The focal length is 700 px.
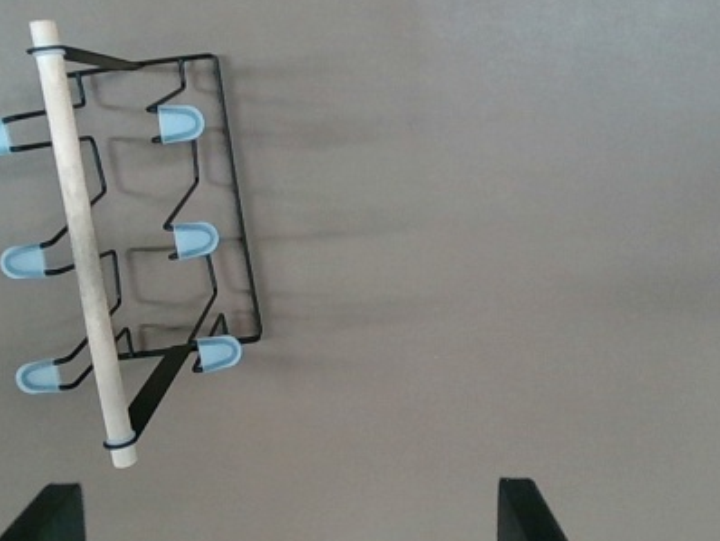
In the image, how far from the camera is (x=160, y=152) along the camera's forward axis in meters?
0.533

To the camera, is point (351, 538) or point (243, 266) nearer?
point (243, 266)

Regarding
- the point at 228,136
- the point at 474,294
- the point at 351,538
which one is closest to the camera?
the point at 228,136

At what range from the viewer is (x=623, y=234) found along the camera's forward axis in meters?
0.565

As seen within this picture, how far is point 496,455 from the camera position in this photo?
0.605 metres

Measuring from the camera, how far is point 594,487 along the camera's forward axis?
2.024 feet

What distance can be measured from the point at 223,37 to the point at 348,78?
0.099 metres

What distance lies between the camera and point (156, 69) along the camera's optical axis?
1.700 feet

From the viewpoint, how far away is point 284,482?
1.976ft

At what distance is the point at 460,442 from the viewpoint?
1.972 ft

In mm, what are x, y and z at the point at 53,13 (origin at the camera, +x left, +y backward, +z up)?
(229, -505, 192)

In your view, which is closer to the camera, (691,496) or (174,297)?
(174,297)

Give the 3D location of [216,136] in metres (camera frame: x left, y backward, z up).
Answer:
(0.111, -0.532, 0.103)

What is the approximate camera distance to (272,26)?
0.515 m

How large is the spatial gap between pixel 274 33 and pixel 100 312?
10.08 inches

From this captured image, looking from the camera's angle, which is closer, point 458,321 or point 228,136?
point 228,136

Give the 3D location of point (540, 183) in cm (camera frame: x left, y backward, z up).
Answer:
(-14.1, -55.3, 6.9)

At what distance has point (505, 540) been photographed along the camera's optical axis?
0.145m

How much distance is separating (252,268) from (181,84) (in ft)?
0.501

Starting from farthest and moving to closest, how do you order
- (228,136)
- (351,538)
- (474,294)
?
(351,538), (474,294), (228,136)

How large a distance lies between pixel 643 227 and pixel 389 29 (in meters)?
0.255

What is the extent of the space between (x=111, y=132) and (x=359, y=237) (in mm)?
208

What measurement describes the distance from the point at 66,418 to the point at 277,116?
30.5 cm
